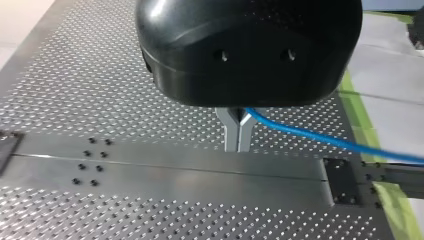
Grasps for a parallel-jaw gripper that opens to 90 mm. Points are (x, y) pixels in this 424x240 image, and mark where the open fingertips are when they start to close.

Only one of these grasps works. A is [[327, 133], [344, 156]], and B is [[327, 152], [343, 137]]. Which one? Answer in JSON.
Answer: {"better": "B", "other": "finger_hits_object"}

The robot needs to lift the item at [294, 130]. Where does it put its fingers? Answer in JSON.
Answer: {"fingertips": [[326, 151], [344, 138]]}

